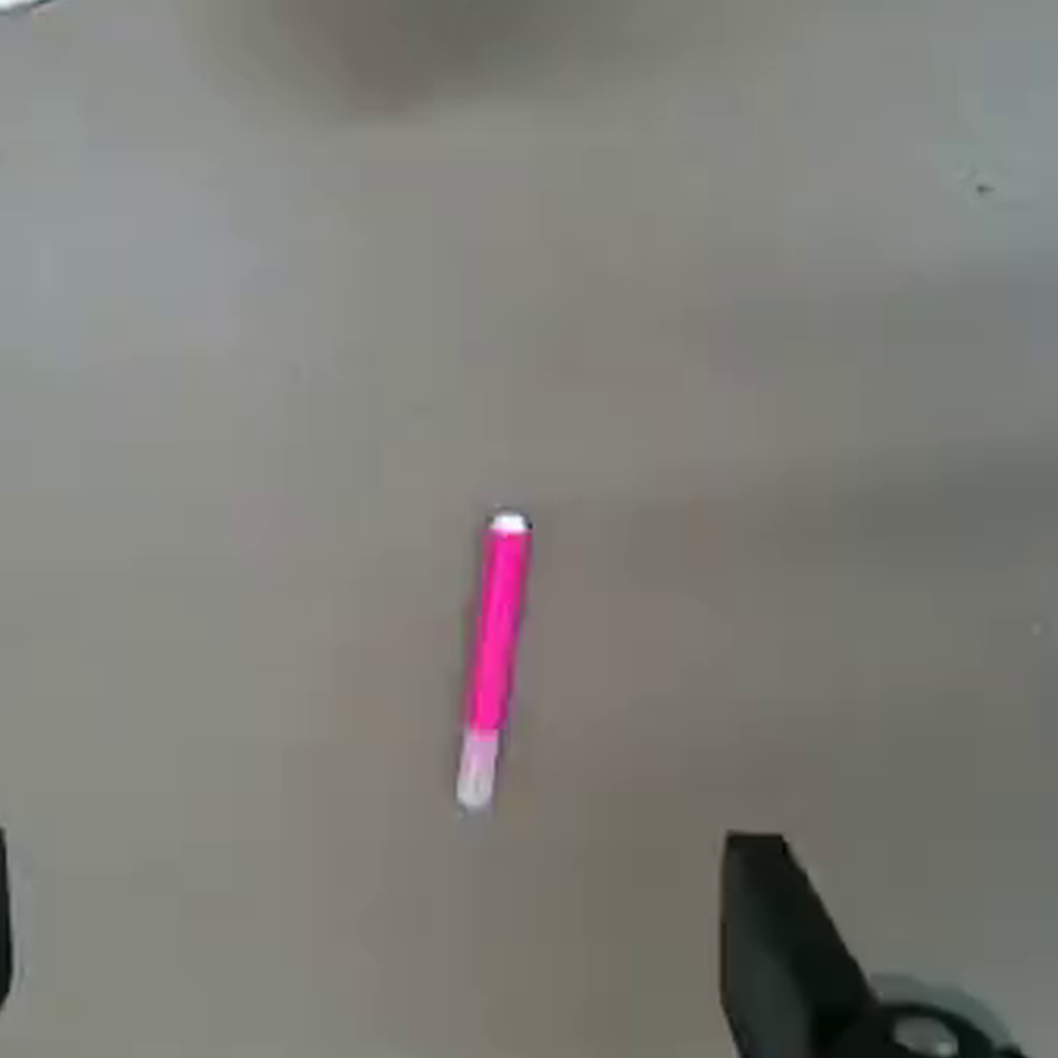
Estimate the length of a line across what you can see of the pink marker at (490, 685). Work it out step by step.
True span: about 13.7 cm
Opposite edges: (477, 810), (510, 511)
Apparent span = sqrt((510 - 477)^2 + (810 - 511)^2) = 301 px
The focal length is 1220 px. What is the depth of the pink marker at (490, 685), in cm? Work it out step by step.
Depth = focal length * true span / apparent span = 1220 * 13.7 / 301 = 55.5 cm
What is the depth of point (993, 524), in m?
0.53
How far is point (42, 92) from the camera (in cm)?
51.4
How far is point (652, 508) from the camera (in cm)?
53.1
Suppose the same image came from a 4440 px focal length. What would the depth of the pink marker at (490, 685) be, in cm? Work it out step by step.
Depth = focal length * true span / apparent span = 4440 * 13.7 / 301 = 202.1 cm
